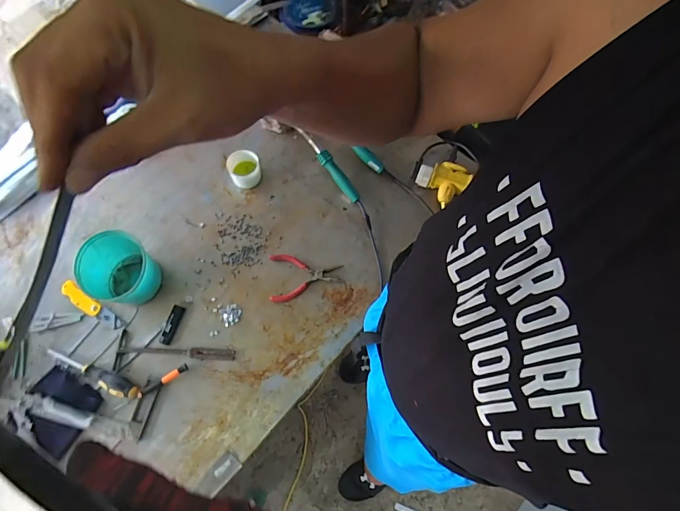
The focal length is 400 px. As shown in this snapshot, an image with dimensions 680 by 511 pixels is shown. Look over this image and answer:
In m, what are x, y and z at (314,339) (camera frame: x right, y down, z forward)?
(-0.049, 0.165, 0.769)

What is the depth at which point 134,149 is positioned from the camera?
19.4 centimetres

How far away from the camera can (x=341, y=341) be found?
30.32 inches

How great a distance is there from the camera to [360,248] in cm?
84.2

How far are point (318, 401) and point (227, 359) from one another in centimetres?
77.9

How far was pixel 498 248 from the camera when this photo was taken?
295mm

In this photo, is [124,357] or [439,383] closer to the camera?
[439,383]

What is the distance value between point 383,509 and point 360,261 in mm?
977

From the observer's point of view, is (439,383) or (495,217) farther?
(439,383)

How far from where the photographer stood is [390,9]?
6.887 ft

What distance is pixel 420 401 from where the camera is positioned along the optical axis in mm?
428

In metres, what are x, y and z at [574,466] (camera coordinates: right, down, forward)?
(0.138, 0.125, 0.236)

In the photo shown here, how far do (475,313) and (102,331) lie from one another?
0.727 m

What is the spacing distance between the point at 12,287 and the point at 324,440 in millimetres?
1059

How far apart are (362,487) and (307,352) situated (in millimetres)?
844

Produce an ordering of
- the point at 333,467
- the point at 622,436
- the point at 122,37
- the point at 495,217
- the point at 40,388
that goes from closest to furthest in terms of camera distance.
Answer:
1. the point at 122,37
2. the point at 622,436
3. the point at 495,217
4. the point at 40,388
5. the point at 333,467

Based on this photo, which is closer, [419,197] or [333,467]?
[419,197]

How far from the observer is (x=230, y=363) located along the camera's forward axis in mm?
743

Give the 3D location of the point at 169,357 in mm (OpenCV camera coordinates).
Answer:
(-324, 194, 740)

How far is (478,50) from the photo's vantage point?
300 millimetres

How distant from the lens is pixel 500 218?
0.954 feet

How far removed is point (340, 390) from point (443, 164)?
92.5 cm

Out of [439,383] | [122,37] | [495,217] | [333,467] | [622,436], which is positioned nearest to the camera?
[122,37]
